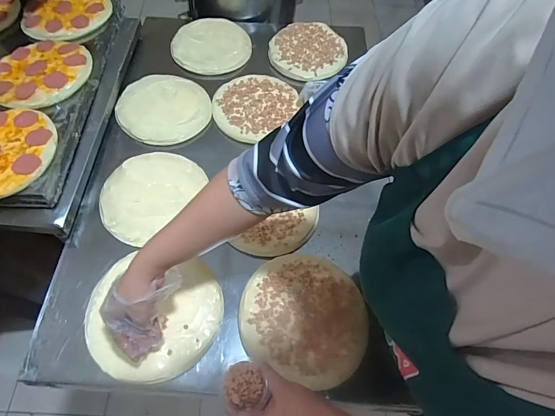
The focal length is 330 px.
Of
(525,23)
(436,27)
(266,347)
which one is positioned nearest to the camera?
(525,23)

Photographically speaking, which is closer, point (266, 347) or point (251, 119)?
point (266, 347)

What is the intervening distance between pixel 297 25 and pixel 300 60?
0.388 feet

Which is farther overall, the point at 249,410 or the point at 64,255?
the point at 64,255

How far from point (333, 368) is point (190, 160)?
451mm

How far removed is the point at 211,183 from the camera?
0.39m

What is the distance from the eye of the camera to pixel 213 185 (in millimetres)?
384

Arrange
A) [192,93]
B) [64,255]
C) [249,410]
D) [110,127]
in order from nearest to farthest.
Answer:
1. [249,410]
2. [64,255]
3. [110,127]
4. [192,93]

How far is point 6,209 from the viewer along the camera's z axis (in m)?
0.52

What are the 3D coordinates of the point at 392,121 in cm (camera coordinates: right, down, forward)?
(8.2, -6.3, 25.3)

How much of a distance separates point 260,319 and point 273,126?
0.41m

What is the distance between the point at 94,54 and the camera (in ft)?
2.26

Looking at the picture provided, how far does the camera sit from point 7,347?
1035 millimetres

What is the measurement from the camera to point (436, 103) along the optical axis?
0.22 metres

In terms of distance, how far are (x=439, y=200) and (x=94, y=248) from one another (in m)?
0.55

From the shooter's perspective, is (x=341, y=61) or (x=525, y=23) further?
(x=341, y=61)

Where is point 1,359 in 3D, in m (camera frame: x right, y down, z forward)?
(-0.912, 0.501, 1.019)

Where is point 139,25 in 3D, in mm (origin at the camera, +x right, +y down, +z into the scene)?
(-353, -464, 820)

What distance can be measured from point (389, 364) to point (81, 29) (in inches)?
38.10

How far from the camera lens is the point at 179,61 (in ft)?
2.67

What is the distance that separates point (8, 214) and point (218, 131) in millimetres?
418

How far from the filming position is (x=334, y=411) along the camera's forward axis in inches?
14.92

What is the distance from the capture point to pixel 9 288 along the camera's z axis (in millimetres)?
901
